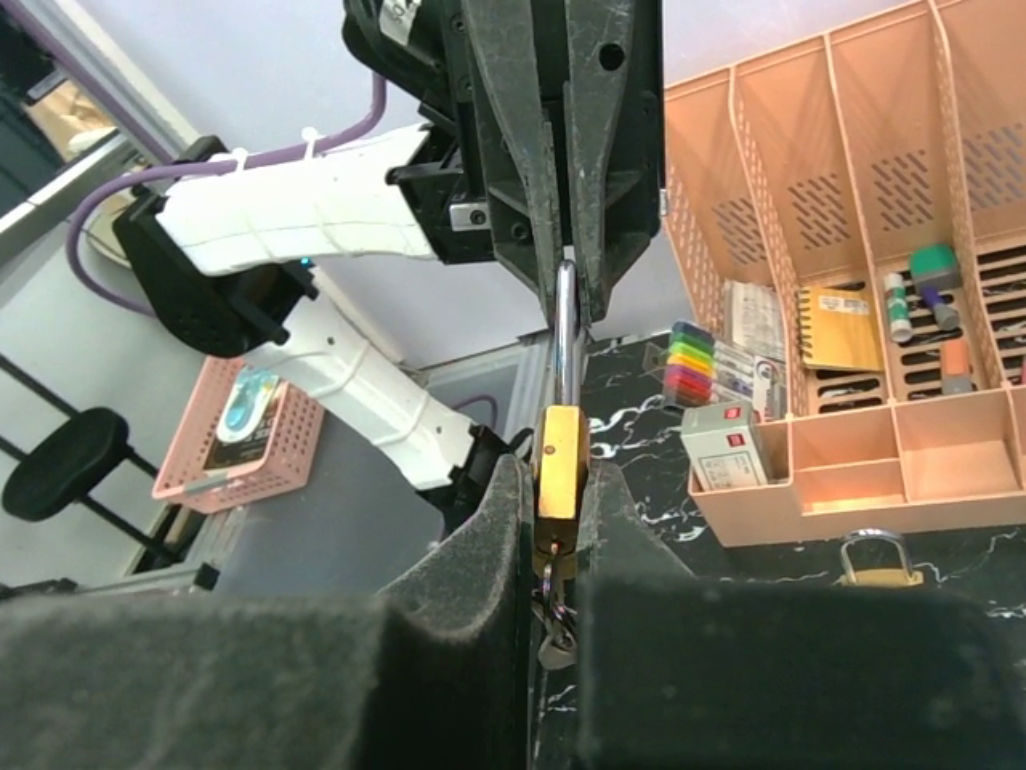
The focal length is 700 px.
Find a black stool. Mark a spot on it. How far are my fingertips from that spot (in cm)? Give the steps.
Where the fingertips would meet: pixel (567, 474), depth ≈ 14.9 cm
Black stool: pixel (68, 457), depth ≈ 168.8 cm
Forward = object depth - fingertip depth = 168.8 - 14.9 = 153.9 cm
Right of the fingertips ≈ -130.8 cm
Down from the fingertips ≈ 14.4 cm
Straight-line distance = √(forward² + right² + down²) = √(153.9² + (-130.8)² + 14.4²) = 202.5 cm
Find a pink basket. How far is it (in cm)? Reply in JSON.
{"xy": [252, 425], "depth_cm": 99.6}
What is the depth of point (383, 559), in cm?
79.5
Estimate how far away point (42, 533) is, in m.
1.977
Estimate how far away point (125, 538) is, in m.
2.164
